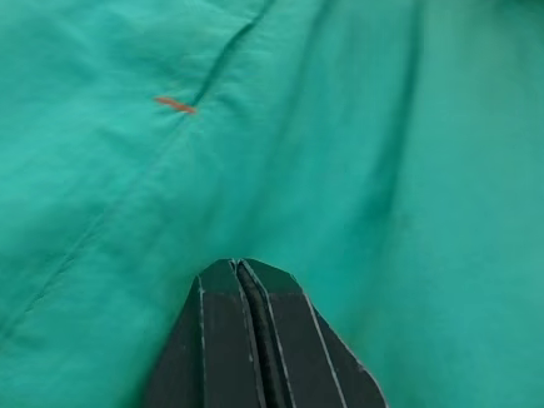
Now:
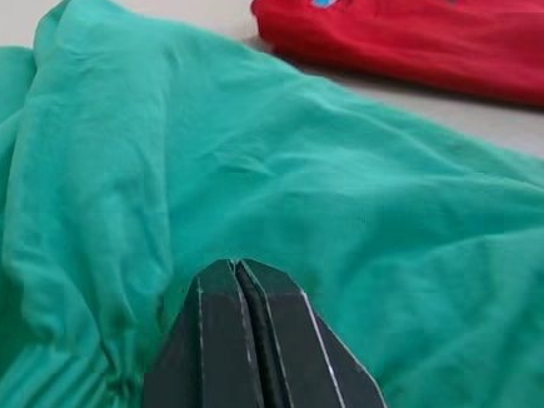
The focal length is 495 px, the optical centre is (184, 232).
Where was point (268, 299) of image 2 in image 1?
on the gripper
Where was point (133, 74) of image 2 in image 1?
out of view
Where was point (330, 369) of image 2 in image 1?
on the gripper
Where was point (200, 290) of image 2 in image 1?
on the gripper
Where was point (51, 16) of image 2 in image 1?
out of view
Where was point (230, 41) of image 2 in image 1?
out of view
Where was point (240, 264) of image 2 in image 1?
on the gripper
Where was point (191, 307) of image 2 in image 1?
on the gripper
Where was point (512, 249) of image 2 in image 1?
out of view
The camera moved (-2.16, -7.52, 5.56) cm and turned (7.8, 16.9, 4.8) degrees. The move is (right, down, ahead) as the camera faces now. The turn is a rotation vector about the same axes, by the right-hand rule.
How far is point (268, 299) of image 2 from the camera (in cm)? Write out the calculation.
Match in image 1: it moves with the camera, so can't triangulate
Depth by eye ≈ 7.2 cm
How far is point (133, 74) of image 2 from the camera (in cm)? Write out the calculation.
Match in image 1: out of view, so can't triangulate
Depth by eye ≈ 13.4 cm
